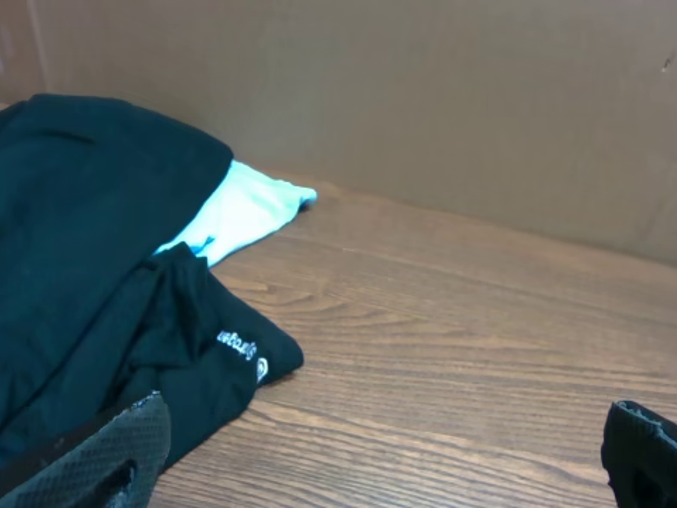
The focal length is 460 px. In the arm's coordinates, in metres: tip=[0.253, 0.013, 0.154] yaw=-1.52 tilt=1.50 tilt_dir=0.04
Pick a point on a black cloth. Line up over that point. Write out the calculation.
Black cloth: at (82, 322)
Spot straight below the gripper: below the picture
Offset right in the picture: about -0.156 m
Offset up in the picture: about 0.150 m
Picture right, in the arm's axes = (cos(yaw), sin(yaw)) = (cos(-1.52), sin(-1.52)) = (0.051, -0.999)
Picture up, in the arm's axes = (-sin(yaw), cos(yaw)) = (0.999, 0.051)
Move = offset right * picture right + offset up * picture up = -0.156 * (0.051, -0.999) + 0.150 * (0.999, 0.051) = (0.142, 0.163) m
Goal = tip + move = (0.253, 0.013) + (0.142, 0.163) = (0.395, 0.176) m
Length of the move = sqrt(0.142^2 + 0.163^2) = 0.216 m
Already lined up (within 0.02 m)? 0.216 >= 0.02, so no
